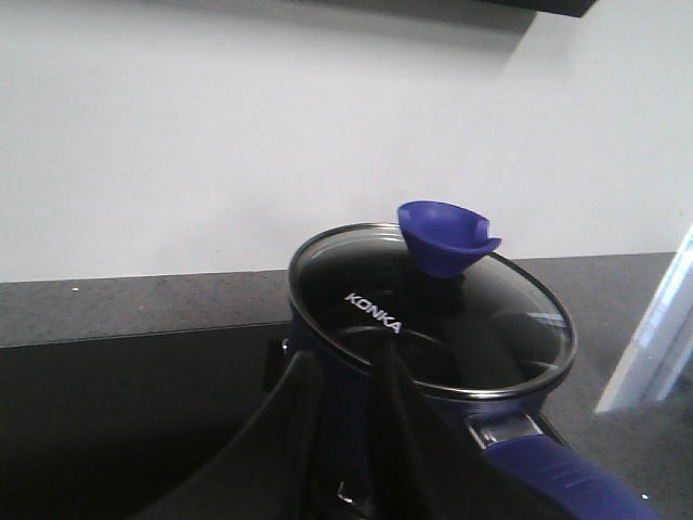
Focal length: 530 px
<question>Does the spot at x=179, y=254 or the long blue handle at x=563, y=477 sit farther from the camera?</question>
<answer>The spot at x=179, y=254.</answer>
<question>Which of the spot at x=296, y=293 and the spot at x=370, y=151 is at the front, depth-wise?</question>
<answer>The spot at x=296, y=293.</answer>
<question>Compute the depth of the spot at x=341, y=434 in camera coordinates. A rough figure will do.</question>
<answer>About 28 cm.</answer>
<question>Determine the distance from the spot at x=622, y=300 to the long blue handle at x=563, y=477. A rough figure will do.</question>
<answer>About 50 cm.</answer>
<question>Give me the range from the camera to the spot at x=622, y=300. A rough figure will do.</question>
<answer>About 65 cm.</answer>
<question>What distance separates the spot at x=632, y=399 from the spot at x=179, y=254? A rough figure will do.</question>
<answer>About 46 cm.</answer>
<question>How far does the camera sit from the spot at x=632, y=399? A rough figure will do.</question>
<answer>About 50 cm.</answer>
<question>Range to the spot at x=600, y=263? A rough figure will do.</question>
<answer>About 72 cm.</answer>
